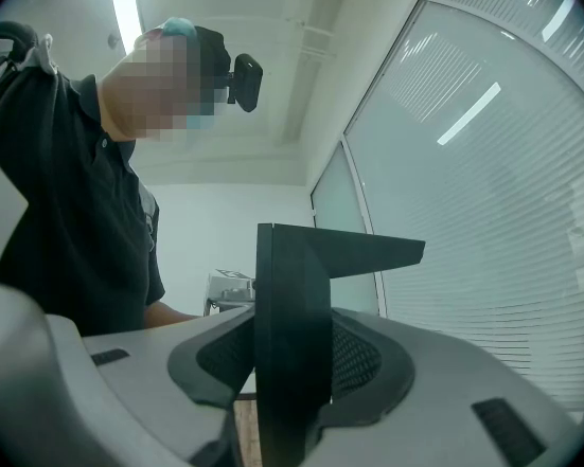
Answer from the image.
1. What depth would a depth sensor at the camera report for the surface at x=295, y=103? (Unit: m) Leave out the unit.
2.12
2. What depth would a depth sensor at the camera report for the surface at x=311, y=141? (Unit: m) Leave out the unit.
2.06
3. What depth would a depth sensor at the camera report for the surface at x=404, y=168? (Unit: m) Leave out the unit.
0.68
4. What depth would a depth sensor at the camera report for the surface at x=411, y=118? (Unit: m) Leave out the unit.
0.57
